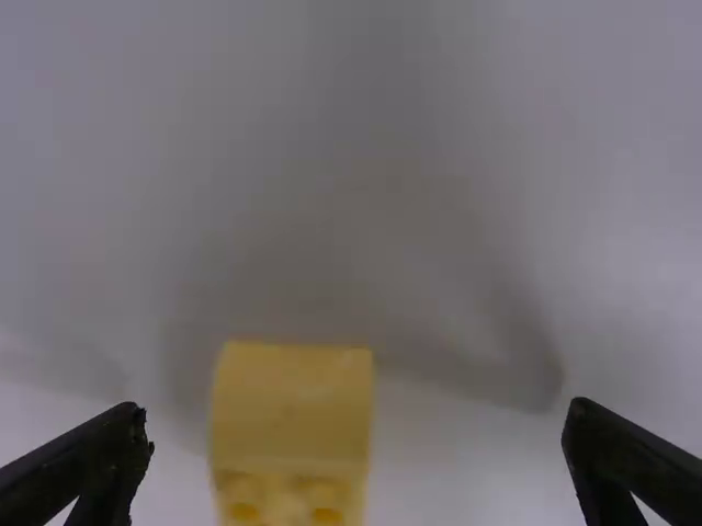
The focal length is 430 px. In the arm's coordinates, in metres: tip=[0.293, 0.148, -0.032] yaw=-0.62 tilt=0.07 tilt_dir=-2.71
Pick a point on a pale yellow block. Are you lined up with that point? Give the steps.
Pale yellow block: pixel (291, 404)
Where the gripper would land: (355, 425)
Offset right in the image ≈ -0.012 m
Offset up in the image ≈ 0.012 m
Image right, in the arm's axes = (cos(yaw), sin(yaw)) = (cos(-0.62), sin(-0.62)) = (0.814, -0.581)
Image up, in the arm's axes = (-sin(yaw), cos(yaw)) = (0.581, 0.814)
Move = offset right * image right + offset up * image up = -0.012 * (0.814, -0.581) + 0.012 * (0.581, 0.814) = (-0.003, 0.017) m
Goal = tip + move = (0.293, 0.148) + (-0.003, 0.017) = (0.290, 0.165) m
Length of the move = sqrt((-0.003)^2 + 0.017^2) = 0.017 m
Lined up (within 0.02 m)? 0.017 < 0.02, so yes
